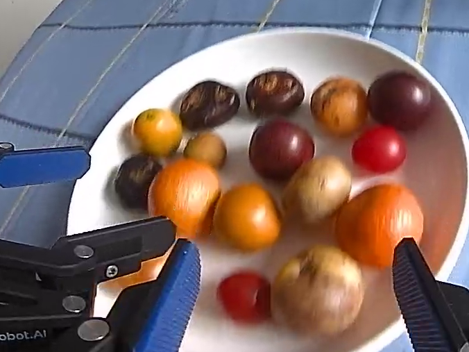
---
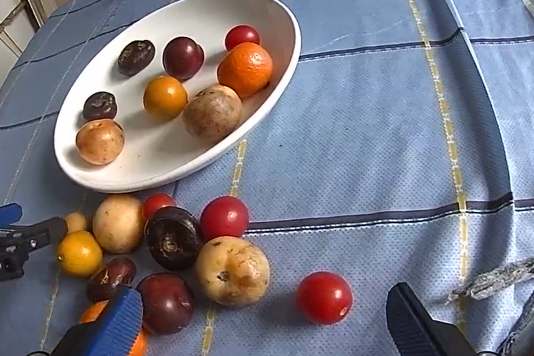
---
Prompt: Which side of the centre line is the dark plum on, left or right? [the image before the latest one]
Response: right

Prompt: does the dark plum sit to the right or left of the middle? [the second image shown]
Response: left

